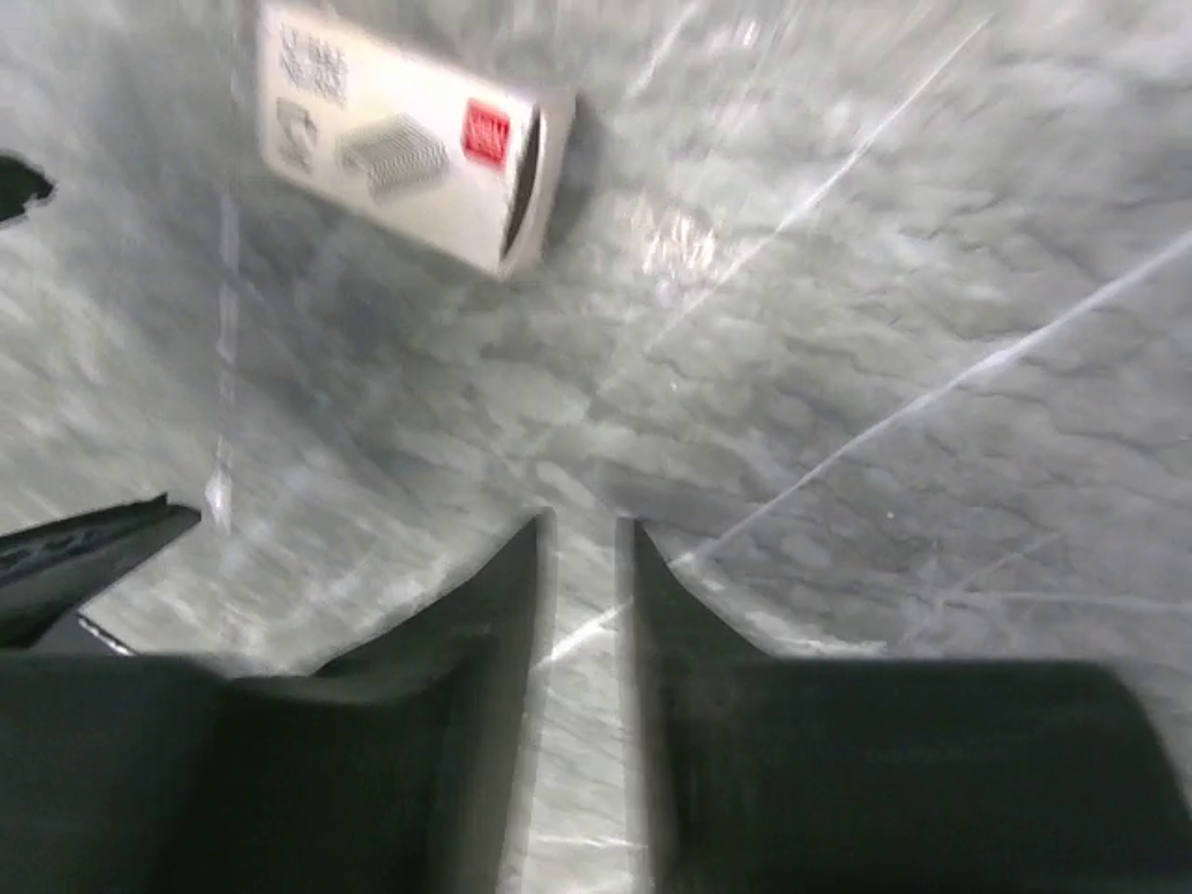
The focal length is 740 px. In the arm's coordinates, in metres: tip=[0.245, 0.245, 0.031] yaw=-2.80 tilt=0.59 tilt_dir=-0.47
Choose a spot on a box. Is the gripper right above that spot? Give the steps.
Box: at (440, 153)
Going straight down, the gripper lands at: (618, 495)
Gap right in the image ≈ -0.026 m
Gap up in the image ≈ 0.072 m
Image right, in the arm's axes = (cos(yaw), sin(yaw)) = (cos(-2.80), sin(-2.80)) = (-0.942, -0.335)
Image up, in the arm's axes = (-sin(yaw), cos(yaw)) = (0.335, -0.942)
Move = gap right * image right + gap up * image up = -0.026 * (-0.942, -0.335) + 0.072 * (0.335, -0.942) = (0.049, -0.059) m
Goal = tip + move = (0.245, 0.245) + (0.049, -0.059) = (0.294, 0.186) m
Length of the move = sqrt(0.049^2 + (-0.059)^2) = 0.077 m
Lined up (within 0.02 m)? 0.077 >= 0.02, so no
